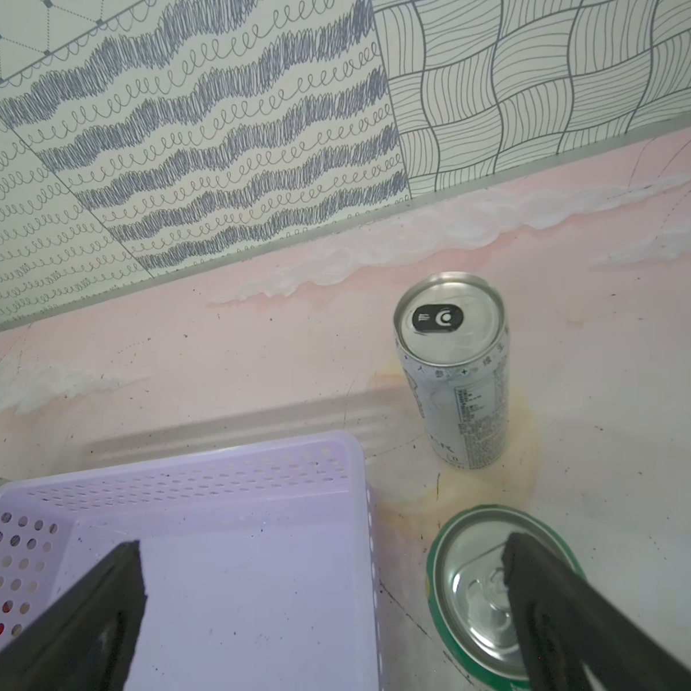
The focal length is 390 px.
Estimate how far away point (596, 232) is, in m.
0.358
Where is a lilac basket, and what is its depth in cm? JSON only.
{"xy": [247, 521], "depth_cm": 32.8}
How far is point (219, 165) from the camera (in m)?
0.471
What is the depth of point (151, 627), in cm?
31.0
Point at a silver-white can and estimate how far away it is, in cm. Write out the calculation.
Pixel: (450, 315)
Opposite edges: (408, 380), (507, 361)
Apparent size = sqrt((507 - 408)**2 + (380 - 361)**2) = 101 px
Physical size ~ 4.8 cm
Distance = focal length * physical size / apparent size = 390 * 4.8 / 101 = 18.5 cm
